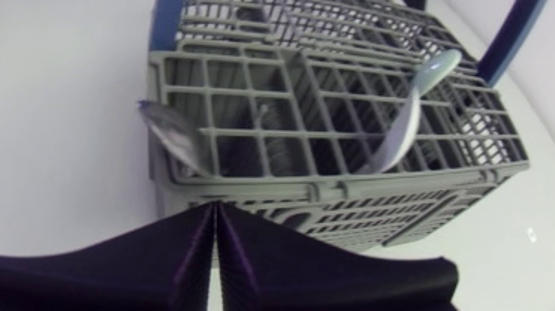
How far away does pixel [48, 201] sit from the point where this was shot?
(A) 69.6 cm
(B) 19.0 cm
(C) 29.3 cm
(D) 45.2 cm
(B) 19.0 cm
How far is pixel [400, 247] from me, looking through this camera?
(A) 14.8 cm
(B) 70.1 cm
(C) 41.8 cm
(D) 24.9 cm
(D) 24.9 cm
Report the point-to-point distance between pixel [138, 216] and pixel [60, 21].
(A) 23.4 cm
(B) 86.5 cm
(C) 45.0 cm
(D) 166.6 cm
(A) 23.4 cm
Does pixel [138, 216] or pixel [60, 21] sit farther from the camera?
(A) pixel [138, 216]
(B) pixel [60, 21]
(B) pixel [60, 21]
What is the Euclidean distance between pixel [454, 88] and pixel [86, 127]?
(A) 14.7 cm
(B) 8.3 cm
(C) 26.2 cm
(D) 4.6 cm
(C) 26.2 cm
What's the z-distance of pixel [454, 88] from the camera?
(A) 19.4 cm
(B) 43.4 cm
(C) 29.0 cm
(A) 19.4 cm
